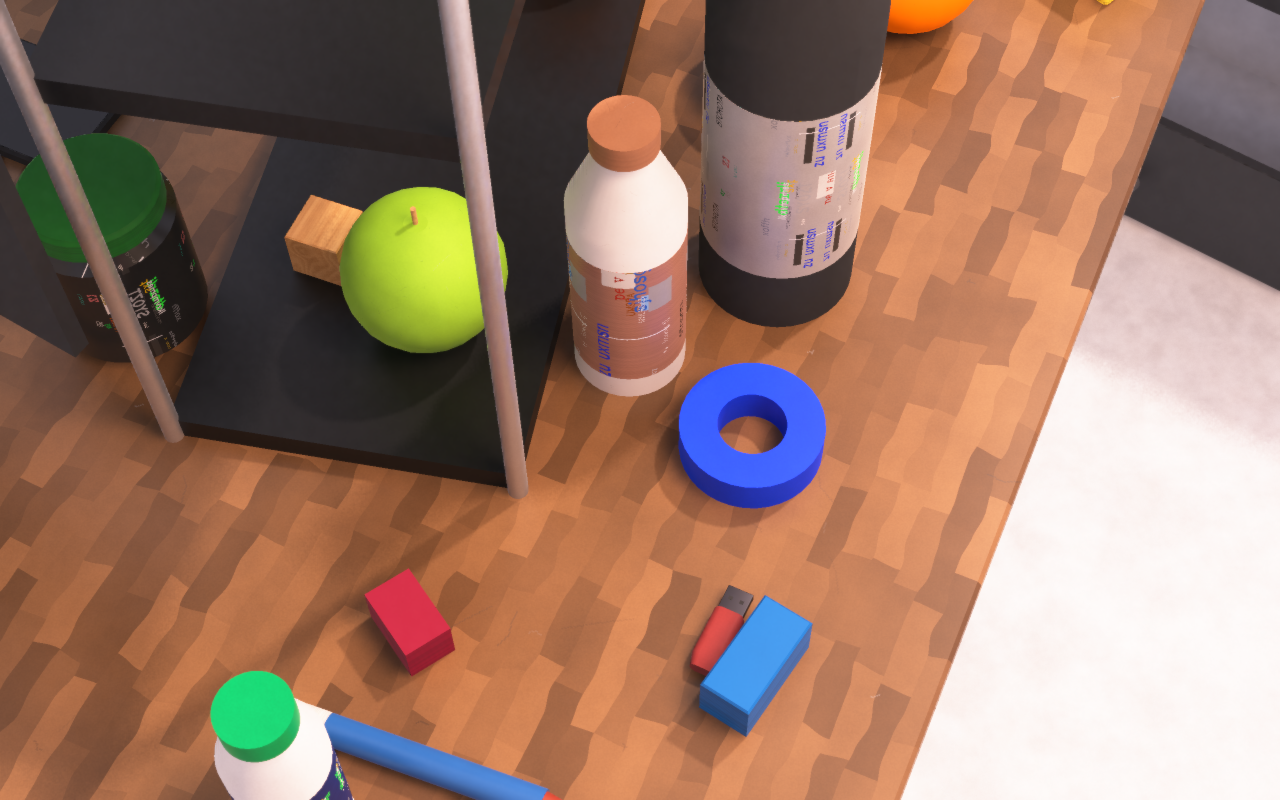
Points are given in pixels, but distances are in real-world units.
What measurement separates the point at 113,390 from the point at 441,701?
0.230 meters

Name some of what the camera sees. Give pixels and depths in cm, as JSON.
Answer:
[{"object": "block", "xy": [755, 665], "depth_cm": 76.8}, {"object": "bottle", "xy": [627, 252], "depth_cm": 77.5}]

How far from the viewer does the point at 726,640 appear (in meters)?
0.793

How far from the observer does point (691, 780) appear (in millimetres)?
768

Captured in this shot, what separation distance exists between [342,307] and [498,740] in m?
0.231

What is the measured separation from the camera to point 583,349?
2.806 feet

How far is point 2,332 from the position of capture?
89.4cm

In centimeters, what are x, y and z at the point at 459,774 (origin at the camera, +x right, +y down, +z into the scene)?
(-7.4, 15.4, 75.6)

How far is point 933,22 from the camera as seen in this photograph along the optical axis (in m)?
0.960

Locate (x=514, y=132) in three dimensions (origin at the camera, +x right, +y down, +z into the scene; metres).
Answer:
(-0.064, -0.137, 0.942)

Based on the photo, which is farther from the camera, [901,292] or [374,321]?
[901,292]

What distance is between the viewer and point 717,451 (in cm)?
83.2

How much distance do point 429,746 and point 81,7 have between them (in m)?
0.329

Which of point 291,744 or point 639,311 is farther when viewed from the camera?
point 639,311

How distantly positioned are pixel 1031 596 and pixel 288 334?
107.4cm

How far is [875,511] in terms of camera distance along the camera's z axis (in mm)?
836

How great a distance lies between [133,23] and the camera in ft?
2.194

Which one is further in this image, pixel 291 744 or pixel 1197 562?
pixel 1197 562
